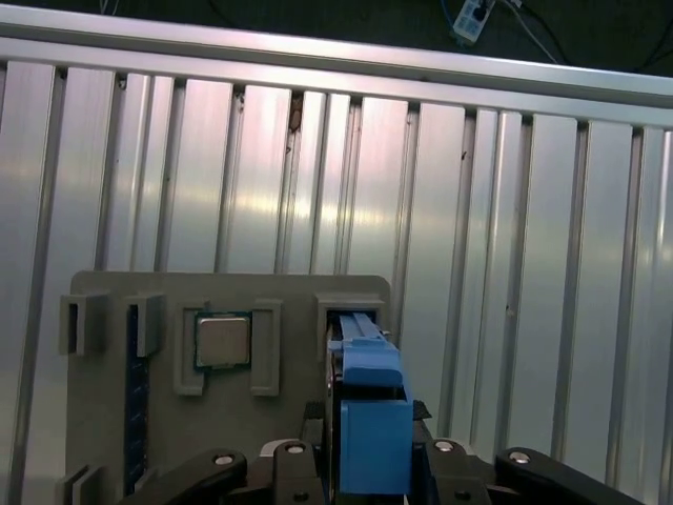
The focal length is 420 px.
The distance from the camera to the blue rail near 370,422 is 4.8 inches.
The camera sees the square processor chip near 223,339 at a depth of 10.2 inches.
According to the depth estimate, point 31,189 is 10.9 inches from the camera.
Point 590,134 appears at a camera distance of 11.4 inches.
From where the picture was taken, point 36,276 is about 10.8 inches away.
